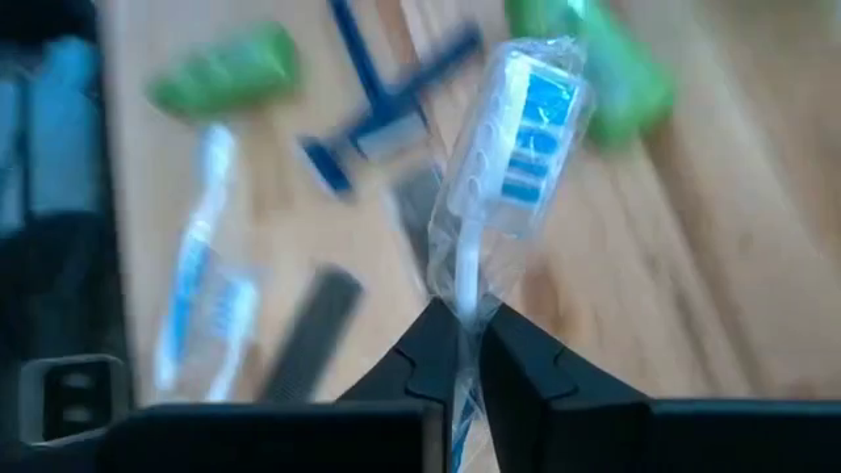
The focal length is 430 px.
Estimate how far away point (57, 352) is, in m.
0.23
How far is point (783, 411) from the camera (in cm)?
3.4
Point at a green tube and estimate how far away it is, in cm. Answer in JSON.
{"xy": [241, 71], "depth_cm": 24.4}
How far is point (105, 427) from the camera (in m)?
0.23
